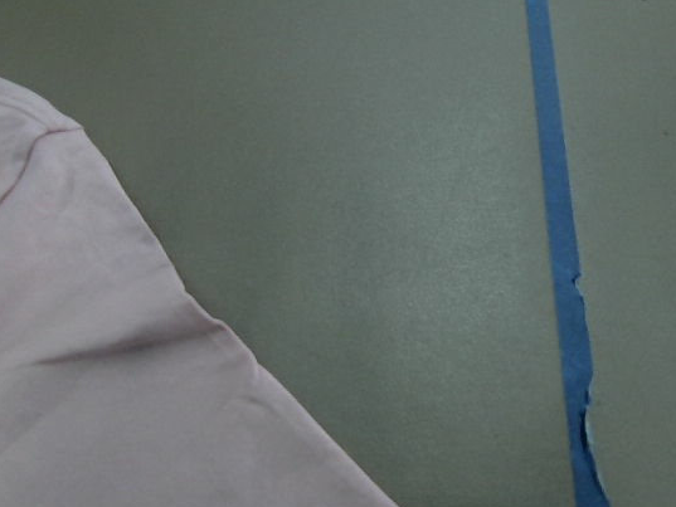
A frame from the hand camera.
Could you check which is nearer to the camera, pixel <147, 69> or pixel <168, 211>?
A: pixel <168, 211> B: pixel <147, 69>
A
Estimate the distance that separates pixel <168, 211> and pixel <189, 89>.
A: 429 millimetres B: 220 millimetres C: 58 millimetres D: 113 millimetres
C
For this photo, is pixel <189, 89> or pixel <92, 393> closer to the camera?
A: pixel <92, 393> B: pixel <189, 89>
A
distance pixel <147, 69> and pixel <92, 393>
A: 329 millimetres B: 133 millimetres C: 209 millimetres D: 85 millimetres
B
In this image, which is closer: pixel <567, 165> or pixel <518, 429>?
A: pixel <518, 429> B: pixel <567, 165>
A
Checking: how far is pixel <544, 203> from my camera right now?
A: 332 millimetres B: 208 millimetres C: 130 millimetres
B
